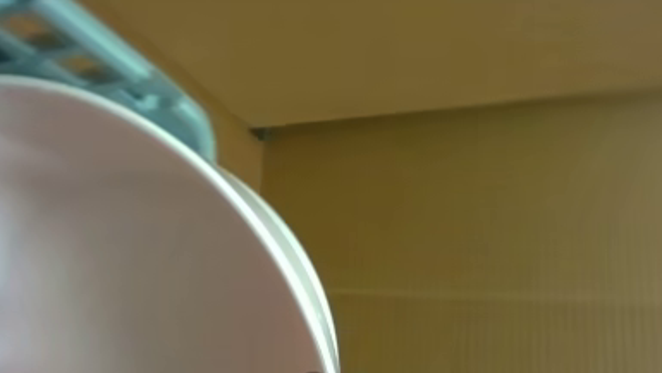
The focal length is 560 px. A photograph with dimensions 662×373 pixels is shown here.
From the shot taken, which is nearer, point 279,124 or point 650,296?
point 650,296

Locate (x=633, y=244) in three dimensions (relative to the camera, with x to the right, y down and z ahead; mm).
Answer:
(276, 53, 502)

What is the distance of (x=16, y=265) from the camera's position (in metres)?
0.138

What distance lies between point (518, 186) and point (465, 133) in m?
0.077

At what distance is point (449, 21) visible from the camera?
0.395 meters

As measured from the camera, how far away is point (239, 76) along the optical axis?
477 millimetres

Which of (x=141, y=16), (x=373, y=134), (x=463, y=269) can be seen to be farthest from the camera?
(x=373, y=134)

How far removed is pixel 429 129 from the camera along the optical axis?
1.926 feet

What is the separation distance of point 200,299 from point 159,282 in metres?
0.012

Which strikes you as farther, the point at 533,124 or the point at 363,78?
the point at 533,124

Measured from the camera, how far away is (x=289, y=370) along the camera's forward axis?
126 mm

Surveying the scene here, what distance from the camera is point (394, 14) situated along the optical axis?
387 mm

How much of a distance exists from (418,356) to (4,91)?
480 mm

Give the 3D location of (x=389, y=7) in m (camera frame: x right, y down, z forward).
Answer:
(0.040, -0.121, 0.381)

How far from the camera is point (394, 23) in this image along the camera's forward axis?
39.8cm

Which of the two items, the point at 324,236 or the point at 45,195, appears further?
the point at 324,236

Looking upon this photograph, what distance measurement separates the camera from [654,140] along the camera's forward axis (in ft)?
1.712

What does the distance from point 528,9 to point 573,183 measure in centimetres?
21.6

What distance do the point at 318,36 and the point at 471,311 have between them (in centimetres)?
29.2

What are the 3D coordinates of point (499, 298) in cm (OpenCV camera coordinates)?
(15.9, 10.5, 52.2)

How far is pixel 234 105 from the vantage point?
0.533 meters

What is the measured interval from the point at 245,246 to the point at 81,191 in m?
0.041

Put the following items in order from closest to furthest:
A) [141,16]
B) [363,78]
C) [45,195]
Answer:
[45,195] < [141,16] < [363,78]
